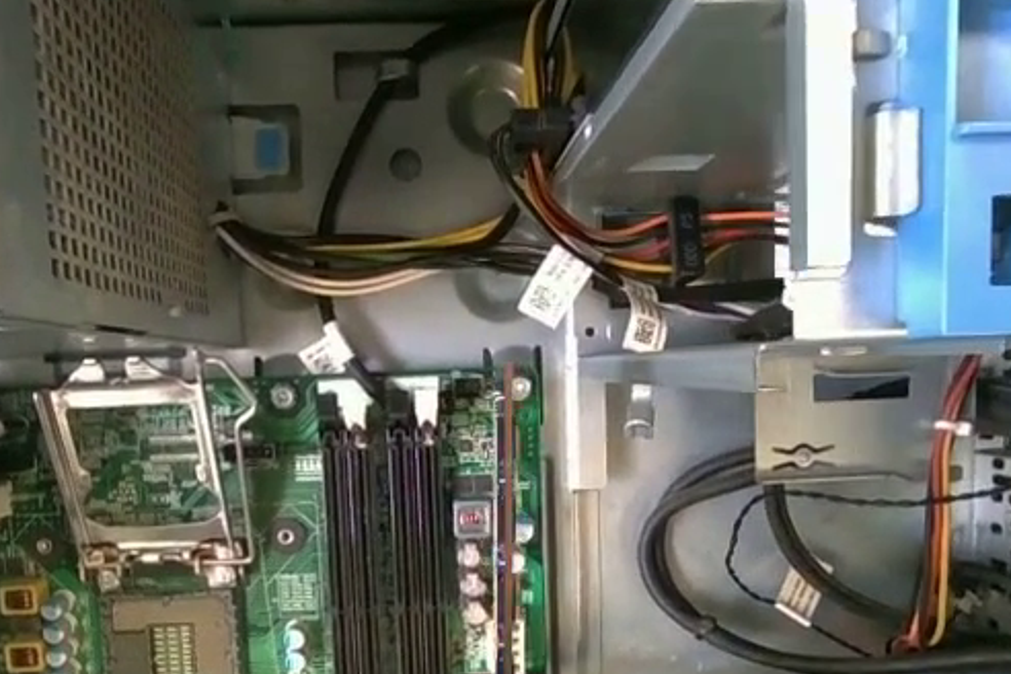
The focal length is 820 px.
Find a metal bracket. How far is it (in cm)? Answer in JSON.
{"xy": [202, 545], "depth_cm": 24.8}
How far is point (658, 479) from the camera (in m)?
0.270
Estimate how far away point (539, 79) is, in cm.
21.1
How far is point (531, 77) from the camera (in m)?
0.211
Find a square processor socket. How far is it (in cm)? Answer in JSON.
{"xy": [173, 656], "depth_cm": 25.5}
